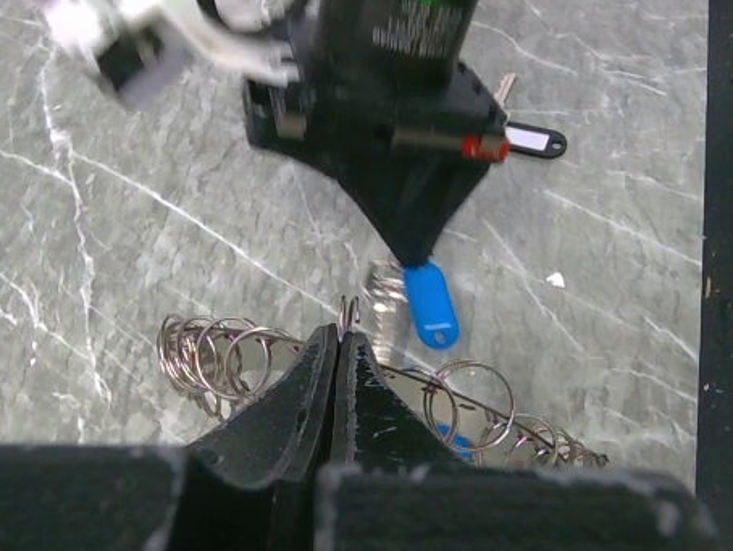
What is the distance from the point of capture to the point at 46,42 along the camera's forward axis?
514mm

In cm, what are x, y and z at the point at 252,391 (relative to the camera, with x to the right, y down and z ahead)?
(-6.0, 6.1, 33.3)

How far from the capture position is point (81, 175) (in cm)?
43.8

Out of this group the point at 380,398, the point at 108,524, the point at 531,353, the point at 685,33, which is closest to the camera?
the point at 108,524

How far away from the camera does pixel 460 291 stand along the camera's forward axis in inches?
13.64

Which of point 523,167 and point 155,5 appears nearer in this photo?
point 155,5

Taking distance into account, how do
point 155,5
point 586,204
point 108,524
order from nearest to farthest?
point 108,524 < point 155,5 < point 586,204

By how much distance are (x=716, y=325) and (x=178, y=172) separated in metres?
0.34

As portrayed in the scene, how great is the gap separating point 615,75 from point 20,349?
0.41 meters

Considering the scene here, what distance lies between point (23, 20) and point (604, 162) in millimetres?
489

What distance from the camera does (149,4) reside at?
0.687 feet

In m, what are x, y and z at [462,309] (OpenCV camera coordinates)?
(0.052, 0.018, 0.342)

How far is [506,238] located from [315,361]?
0.838 ft

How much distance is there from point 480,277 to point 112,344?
21.6 centimetres

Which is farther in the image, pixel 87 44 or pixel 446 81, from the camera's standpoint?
pixel 446 81

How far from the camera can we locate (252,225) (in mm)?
392

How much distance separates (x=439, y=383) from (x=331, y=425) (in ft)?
0.76

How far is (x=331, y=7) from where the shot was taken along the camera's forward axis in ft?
0.73

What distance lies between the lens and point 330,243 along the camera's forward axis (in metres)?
0.38

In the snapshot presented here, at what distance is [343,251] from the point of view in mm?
372

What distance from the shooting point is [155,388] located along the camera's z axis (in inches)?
13.82

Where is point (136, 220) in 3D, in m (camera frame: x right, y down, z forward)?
(-0.149, -0.036, 0.410)
